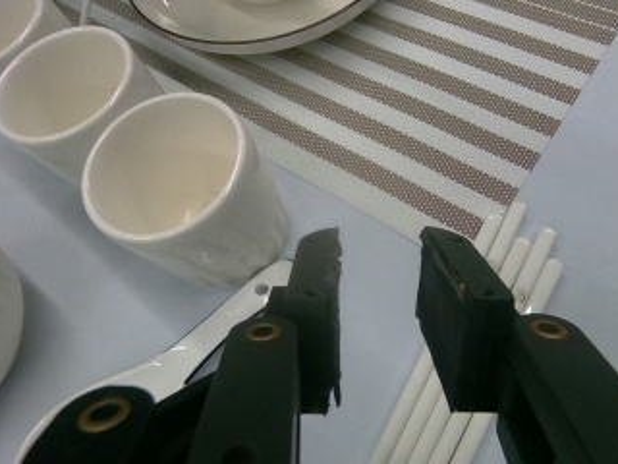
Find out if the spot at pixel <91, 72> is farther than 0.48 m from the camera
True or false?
False.

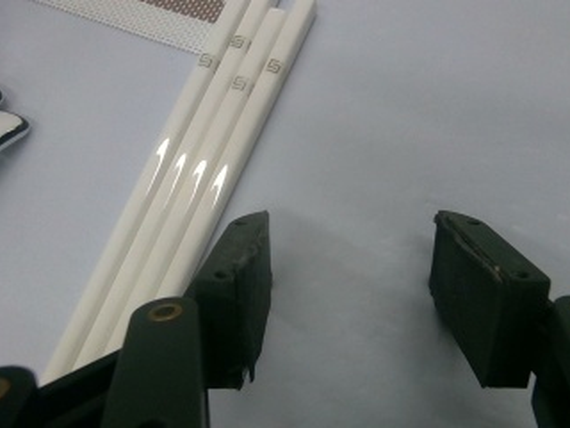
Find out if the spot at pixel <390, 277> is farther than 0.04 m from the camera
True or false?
True.

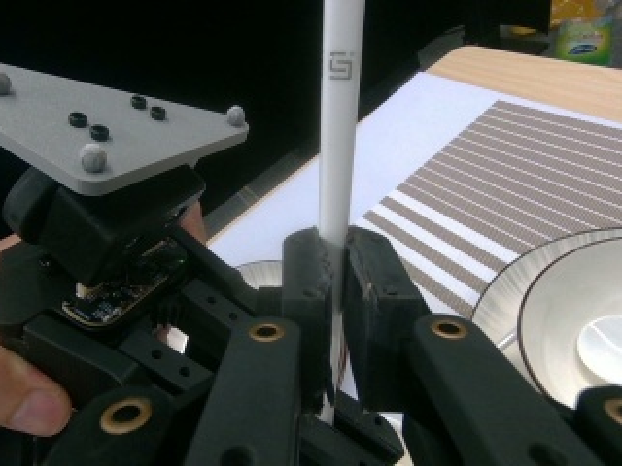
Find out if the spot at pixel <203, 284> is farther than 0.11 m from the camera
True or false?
True.

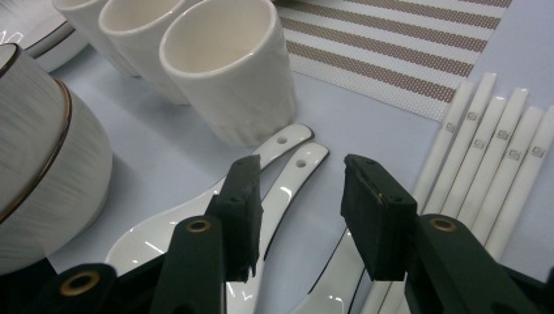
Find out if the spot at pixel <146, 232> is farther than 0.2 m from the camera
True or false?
False.

